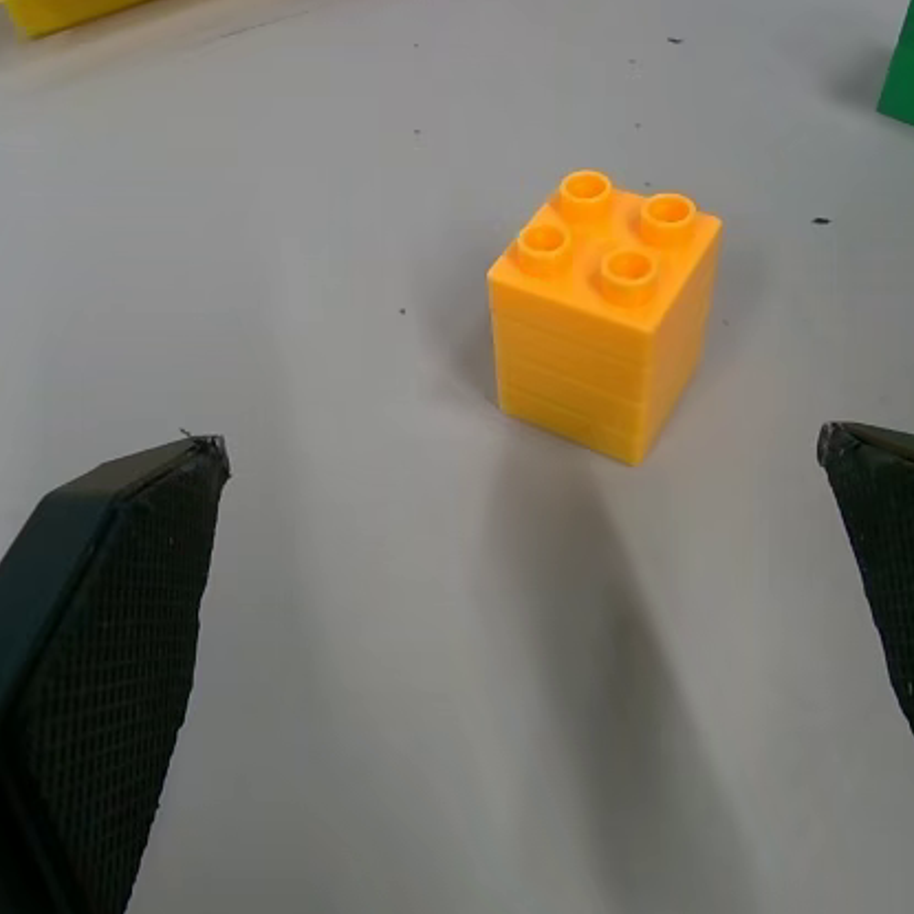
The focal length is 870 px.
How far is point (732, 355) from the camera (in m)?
0.176
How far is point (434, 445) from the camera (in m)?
0.168
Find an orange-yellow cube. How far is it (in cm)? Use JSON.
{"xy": [604, 287], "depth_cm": 13.9}
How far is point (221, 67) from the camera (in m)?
0.264
